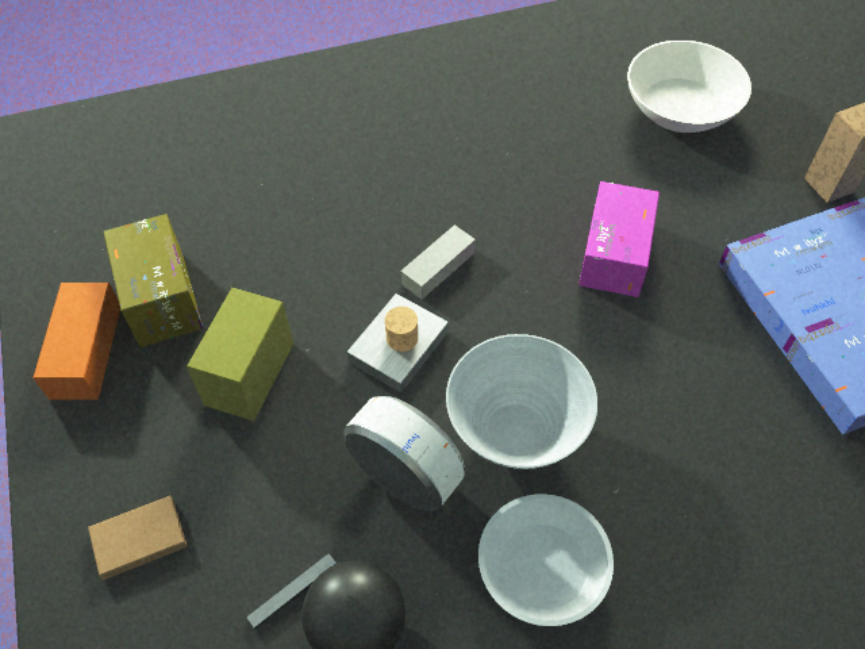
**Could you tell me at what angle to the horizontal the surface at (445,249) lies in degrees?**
0

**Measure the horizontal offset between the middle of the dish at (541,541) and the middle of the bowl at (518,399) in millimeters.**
105

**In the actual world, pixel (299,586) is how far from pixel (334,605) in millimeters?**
73

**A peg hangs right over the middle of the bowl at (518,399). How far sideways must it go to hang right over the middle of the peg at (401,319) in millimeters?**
115

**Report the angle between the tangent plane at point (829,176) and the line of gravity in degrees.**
0

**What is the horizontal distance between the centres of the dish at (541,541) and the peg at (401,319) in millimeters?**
205

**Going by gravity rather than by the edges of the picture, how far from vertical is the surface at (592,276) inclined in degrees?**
0

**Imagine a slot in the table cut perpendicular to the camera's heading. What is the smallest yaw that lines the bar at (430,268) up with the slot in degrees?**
47

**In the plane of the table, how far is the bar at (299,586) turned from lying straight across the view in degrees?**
40

